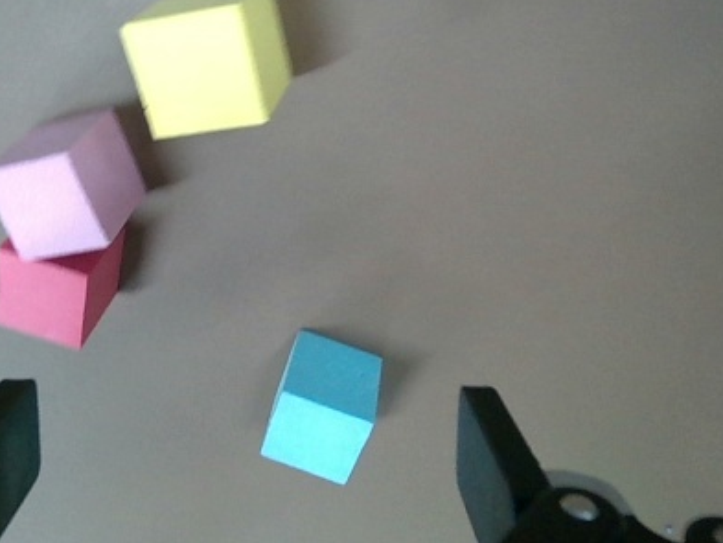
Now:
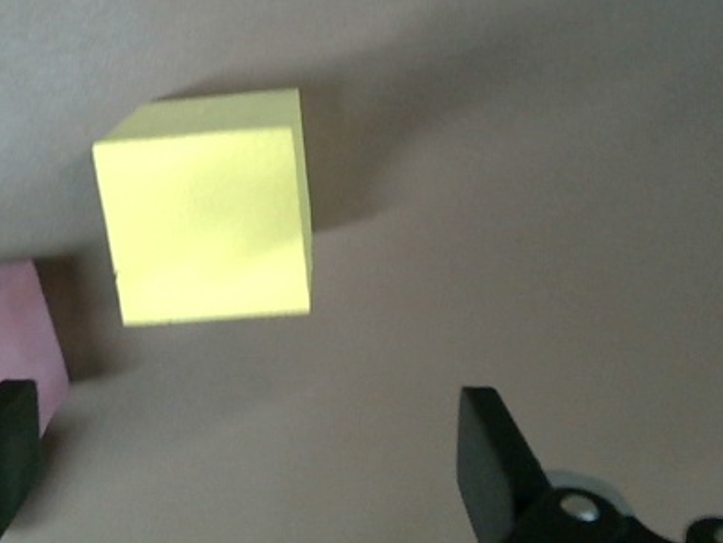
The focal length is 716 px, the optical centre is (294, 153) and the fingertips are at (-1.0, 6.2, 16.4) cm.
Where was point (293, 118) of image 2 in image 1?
[255, 1]
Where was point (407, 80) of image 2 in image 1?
out of view
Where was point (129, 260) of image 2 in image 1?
[153, 98]
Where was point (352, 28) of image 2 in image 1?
out of view
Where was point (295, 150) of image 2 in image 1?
[246, 20]
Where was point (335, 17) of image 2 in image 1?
out of view
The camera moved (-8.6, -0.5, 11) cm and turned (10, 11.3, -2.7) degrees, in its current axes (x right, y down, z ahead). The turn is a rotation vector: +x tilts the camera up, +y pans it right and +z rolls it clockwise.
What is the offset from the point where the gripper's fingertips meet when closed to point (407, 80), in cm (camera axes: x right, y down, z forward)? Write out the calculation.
Match in image 1: out of view, so can't triangulate
Depth ≈ 26.9 cm
Right of the camera = (x - centre x) × depth / focal length = (407 - 294) × 26.9 / 716 = 4.2 cm
Down from the camera = (y - centre y) × depth / focal length = (80 - 153) × 26.9 / 716 = -2.7 cm
From the fingertips = (right, down, depth) - fingertips = (4.2, -2.7, 26.9) - (-1.0, 6.2, 16.4) = (5.2, -8.9, 10.5) cm
Between the fingers? no
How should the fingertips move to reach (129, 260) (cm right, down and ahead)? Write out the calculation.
Match in image 1: (153, 98)
Lens distortion: small
Corrected for the turn = (153, 98) rotated by (-10, -11.3, 2.7) degrees = (-2, 214)
Disparity in x = -2 - 129 = -131 px
Pixels from centre = -2 - 294 = -296 px
Depth = (focal length × move right - pixels from centre × move ahead) / disparity = (716 × (-8.6) - (-296) × 11) / (-131) = (-6157.6 - (-3256)) / (-131) = -2901.6 / (-131) = 22.1 cm
Right of the camera = (x - centre x) × depth / focal length = (129 - 294) × 22.1 / 716 = -5.1 cm
Down from the camera = (y - centre y) × depth / focal length = (260 - 153) × 22.1 / 716 = 3.3 cm
From the fingertips = (right, down, depth) - fingertips = (-5.1, 3.3, 22.1) - (-1.0, 6.2, 16.4) = (-4.1, -2.9, 5.7) cm
Between the fingers? no
